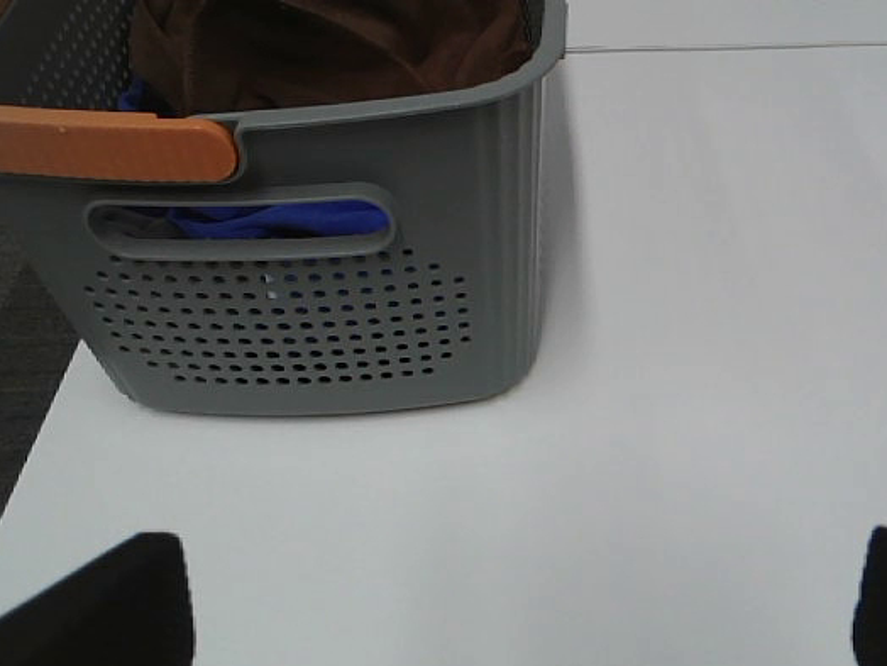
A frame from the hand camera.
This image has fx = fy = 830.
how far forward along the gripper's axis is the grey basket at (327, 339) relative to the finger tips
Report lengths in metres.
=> Close to 0.273m.
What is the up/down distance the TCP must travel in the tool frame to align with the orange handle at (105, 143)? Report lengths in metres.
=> 0.042m up relative to the gripper axis.
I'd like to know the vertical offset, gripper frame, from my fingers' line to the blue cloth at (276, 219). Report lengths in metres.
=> Move 0.007m up.
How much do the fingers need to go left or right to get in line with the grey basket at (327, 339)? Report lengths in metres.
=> Roughly 0.089m to the left for the grey basket at (327, 339).
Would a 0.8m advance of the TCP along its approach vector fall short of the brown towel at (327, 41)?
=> No
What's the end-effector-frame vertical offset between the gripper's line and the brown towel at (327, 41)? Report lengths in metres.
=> Just 0.077m up.
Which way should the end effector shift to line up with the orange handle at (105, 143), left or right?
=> I'm going with left.
